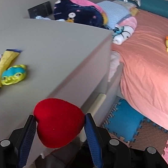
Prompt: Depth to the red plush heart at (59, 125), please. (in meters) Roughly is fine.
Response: 0.10 meters

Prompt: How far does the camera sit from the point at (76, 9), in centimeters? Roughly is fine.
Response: 62 centimeters

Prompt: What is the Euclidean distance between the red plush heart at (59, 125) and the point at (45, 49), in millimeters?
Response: 279 millimeters

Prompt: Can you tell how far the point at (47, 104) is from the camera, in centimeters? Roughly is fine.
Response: 11 centimeters

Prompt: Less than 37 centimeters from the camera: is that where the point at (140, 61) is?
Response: No

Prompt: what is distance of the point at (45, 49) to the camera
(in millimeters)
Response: 337 millimeters

